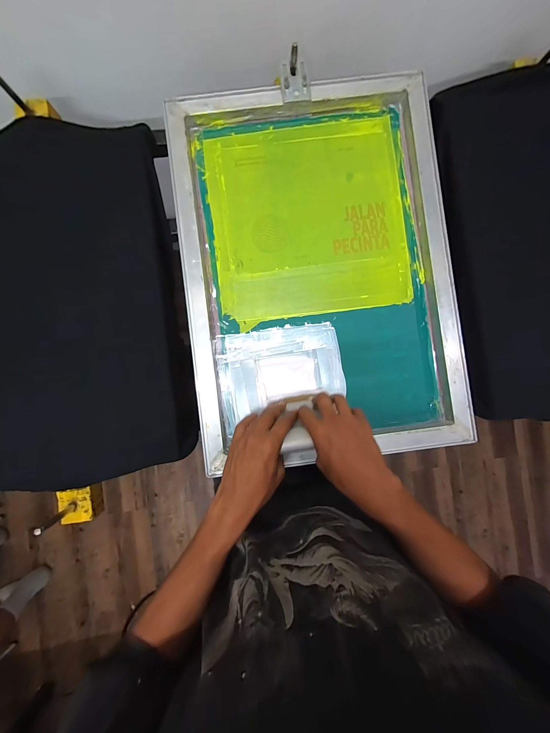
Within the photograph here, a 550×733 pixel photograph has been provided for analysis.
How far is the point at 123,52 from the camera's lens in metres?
0.517

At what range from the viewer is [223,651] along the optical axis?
0.203m

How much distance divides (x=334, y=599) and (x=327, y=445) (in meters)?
0.139

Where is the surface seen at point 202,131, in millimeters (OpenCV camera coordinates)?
(-136, -439, 499)

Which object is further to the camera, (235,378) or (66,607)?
(66,607)

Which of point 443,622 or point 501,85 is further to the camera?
point 501,85

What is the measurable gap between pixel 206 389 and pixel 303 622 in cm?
33.0

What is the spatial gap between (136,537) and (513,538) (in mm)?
1904

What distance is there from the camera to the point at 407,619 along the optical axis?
0.204m

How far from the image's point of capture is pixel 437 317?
468mm

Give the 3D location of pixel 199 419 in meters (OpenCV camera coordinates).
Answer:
(-0.129, 0.091, 0.457)

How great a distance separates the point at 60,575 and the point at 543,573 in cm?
247.3

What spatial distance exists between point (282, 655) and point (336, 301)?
450mm

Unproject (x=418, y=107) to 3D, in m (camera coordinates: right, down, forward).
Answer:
(0.257, -0.464, 0.479)

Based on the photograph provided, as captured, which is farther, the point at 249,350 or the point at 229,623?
the point at 249,350

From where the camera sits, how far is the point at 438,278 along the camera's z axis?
0.465 metres

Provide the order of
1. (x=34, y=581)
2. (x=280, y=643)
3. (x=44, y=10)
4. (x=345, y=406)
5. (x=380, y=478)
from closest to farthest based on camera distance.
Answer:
(x=280, y=643), (x=380, y=478), (x=345, y=406), (x=44, y=10), (x=34, y=581)

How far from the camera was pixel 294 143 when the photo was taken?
0.495 metres

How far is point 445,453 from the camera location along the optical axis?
1324mm

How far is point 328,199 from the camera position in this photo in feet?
1.622

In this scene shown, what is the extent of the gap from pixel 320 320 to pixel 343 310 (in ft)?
0.150

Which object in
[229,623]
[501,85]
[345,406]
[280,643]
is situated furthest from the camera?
[501,85]

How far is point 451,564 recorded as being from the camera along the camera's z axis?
29.2 centimetres
